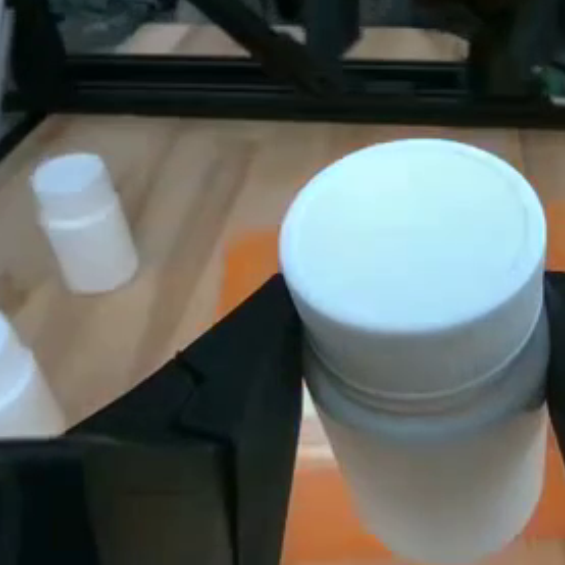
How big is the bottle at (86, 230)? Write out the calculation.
Physical size: about 7.7 cm
Endpoints: (59, 158), (109, 291)
Apparent size = sqrt((109 - 59)^2 + (291 - 158)^2) = 142 px
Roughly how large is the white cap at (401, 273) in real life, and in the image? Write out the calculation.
Physical size: about 4.0 cm
Endpoints: (297, 308), (545, 225)
Apparent size = sqrt((545 - 297)^2 + (308 - 225)^2) = 262 px
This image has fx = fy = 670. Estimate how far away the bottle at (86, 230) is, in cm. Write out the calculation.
Depth = focal length * physical size / apparent size = 670 * 7.7 / 142 = 36.3 cm
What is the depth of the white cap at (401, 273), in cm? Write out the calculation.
Depth = focal length * physical size / apparent size = 670 * 4.0 / 262 = 10.2 cm
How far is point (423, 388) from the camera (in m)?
0.096
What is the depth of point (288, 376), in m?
0.085
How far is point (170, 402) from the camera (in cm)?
6.4
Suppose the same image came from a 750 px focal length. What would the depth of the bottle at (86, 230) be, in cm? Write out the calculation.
Depth = focal length * physical size / apparent size = 750 * 7.7 / 142 = 40.7 cm
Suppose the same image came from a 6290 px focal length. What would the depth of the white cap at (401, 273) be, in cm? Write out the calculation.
Depth = focal length * physical size / apparent size = 6290 * 4.0 / 262 = 96.0 cm
